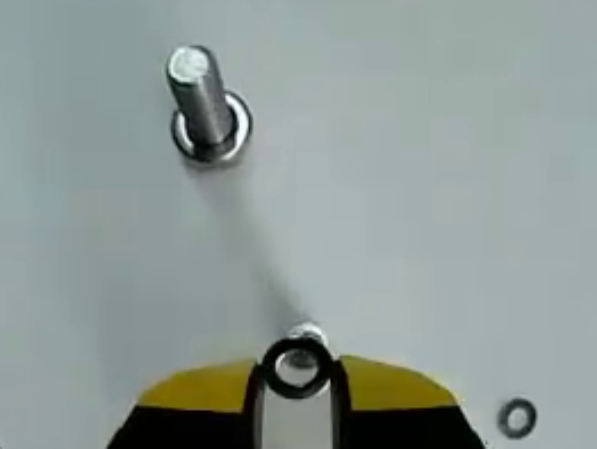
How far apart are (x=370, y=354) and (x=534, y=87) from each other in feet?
0.56

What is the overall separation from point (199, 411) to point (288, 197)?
14.4 centimetres

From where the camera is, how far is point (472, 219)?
0.721 feet

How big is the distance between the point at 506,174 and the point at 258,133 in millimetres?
126

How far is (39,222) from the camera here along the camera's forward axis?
8.41 inches

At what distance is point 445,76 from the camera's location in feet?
0.78

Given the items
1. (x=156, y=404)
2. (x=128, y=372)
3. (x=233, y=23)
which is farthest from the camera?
(x=233, y=23)

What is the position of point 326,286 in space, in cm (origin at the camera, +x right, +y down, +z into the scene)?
(1.3, 2.7, 21.1)

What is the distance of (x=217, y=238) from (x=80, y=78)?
0.12 metres

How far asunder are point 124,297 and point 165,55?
0.420 ft

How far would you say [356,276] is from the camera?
0.21 m

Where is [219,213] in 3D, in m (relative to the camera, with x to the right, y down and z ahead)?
(-0.036, -0.005, 0.218)

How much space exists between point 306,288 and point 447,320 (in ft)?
0.21

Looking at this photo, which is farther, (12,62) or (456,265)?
(12,62)

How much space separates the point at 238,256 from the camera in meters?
0.21

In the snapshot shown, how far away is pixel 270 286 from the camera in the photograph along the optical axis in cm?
21.0

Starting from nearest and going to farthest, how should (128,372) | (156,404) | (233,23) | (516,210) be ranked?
1. (156,404)
2. (128,372)
3. (516,210)
4. (233,23)

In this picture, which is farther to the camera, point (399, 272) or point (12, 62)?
point (12, 62)

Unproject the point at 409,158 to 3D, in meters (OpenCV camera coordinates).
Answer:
(0.053, -0.031, 0.227)

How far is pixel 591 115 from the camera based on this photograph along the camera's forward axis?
23.6 cm

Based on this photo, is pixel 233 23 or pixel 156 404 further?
pixel 233 23

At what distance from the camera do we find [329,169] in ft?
0.74

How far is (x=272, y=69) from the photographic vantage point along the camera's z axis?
0.779 ft
